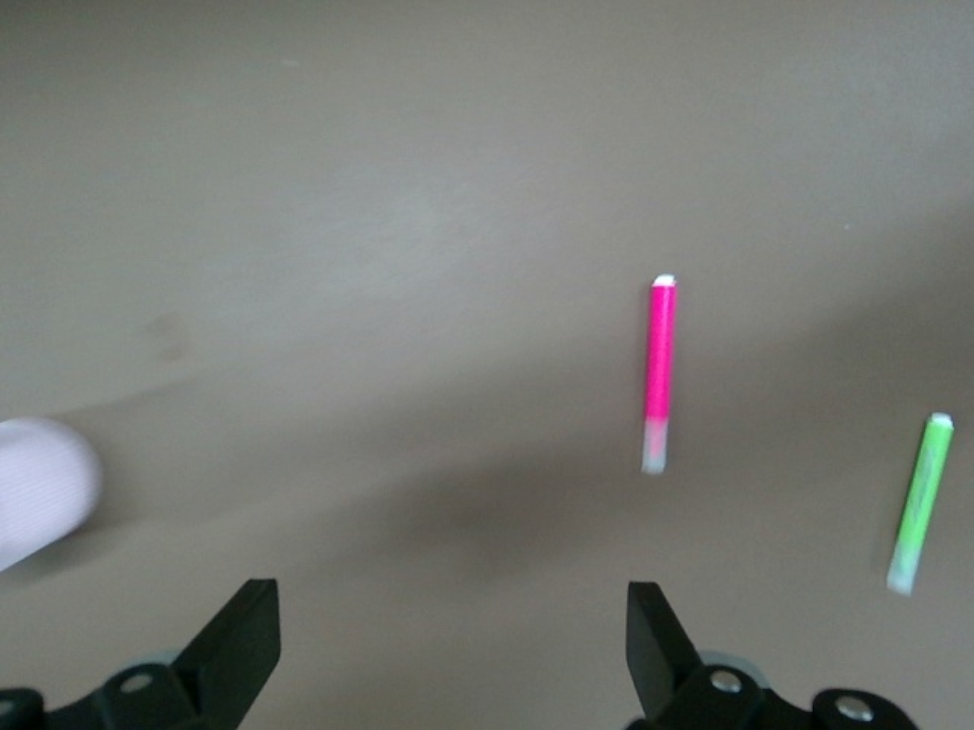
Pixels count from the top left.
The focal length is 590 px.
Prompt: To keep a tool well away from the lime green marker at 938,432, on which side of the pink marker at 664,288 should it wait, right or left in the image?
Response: Left

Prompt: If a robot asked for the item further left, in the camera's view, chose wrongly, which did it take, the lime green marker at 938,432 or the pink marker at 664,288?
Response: The lime green marker

